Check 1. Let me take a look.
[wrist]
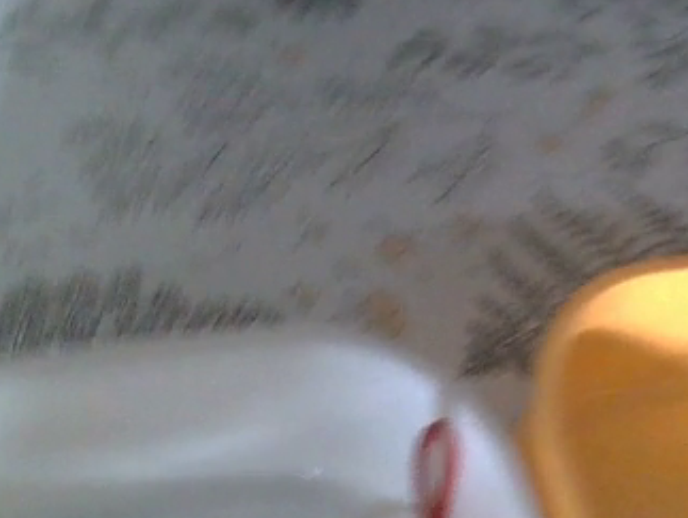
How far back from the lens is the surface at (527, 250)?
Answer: The surface at (527, 250) sits about 30.0 cm away.
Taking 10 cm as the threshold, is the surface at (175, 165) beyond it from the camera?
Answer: Yes
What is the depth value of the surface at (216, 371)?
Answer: Roughly 19.2 cm.
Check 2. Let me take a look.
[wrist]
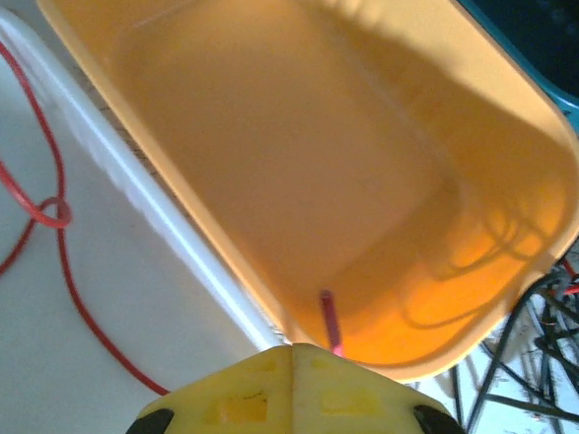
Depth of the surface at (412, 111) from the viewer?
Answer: About 23.3 cm from the camera.
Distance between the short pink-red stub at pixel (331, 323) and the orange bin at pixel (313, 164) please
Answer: Estimated: 8.7 cm.
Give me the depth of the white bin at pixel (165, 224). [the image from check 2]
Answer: About 13.4 cm.
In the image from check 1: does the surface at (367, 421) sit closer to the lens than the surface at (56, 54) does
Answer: Yes
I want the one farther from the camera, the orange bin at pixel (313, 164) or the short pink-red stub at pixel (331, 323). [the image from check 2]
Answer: The orange bin is the farther one.
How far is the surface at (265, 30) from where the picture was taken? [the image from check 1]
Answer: It's about 34.2 cm away.
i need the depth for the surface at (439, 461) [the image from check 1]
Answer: It's 19.6 cm away.
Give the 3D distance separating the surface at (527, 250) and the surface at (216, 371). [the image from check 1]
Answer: That's roughly 14.7 cm.
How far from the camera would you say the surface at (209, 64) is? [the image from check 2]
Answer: Around 22.6 cm.
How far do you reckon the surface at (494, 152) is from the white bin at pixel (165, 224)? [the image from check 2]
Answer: They're about 17.3 cm apart.
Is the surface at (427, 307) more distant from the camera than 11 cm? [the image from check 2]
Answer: Yes
